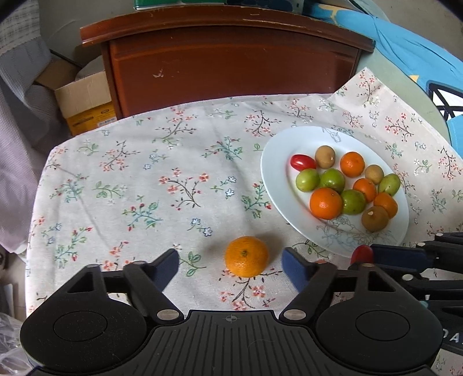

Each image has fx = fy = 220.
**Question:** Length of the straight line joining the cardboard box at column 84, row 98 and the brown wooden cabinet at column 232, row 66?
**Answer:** Measured in 3D, the distance from the cardboard box at column 84, row 98 to the brown wooden cabinet at column 232, row 66 is 12 inches.

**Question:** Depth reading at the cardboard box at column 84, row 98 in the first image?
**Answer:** In camera coordinates, the cardboard box at column 84, row 98 in the first image has a depth of 12 inches.

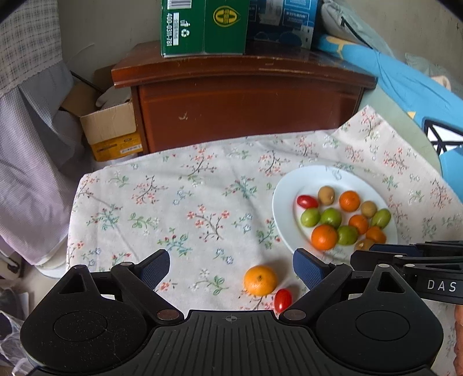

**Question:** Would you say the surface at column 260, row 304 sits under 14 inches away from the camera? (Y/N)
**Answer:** Y

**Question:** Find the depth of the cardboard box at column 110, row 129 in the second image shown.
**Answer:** The camera is separated from the cardboard box at column 110, row 129 in the second image shown by 15 inches.

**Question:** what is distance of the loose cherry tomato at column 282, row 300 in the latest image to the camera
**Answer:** Relative to the camera, the loose cherry tomato at column 282, row 300 in the latest image sits at a depth of 8 inches.

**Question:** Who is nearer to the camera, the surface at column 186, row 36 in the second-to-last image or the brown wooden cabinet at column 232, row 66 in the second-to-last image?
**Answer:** Of the surface at column 186, row 36 in the second-to-last image and the brown wooden cabinet at column 232, row 66 in the second-to-last image, the lower depth value goes to the surface at column 186, row 36 in the second-to-last image.

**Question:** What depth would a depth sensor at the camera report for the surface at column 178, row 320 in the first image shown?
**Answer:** The surface at column 178, row 320 in the first image shown sits 2 inches from the camera.

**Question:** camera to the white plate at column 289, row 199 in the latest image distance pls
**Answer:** The distance between the lens and the white plate at column 289, row 199 in the latest image is 12 inches.

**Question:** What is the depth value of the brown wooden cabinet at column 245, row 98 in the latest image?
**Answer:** From where the picture was taken, the brown wooden cabinet at column 245, row 98 in the latest image is about 13 inches away.

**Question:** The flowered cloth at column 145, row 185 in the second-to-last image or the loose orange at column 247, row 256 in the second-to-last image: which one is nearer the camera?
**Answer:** Weighing the flowered cloth at column 145, row 185 in the second-to-last image against the loose orange at column 247, row 256 in the second-to-last image for camera distance, the nearer is the loose orange.

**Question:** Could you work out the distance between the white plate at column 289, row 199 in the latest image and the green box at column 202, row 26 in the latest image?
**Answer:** Taking depth into account, the white plate at column 289, row 199 in the latest image and the green box at column 202, row 26 in the latest image are 10 inches apart.

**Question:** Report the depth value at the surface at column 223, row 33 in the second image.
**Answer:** The depth of the surface at column 223, row 33 in the second image is 9 inches.

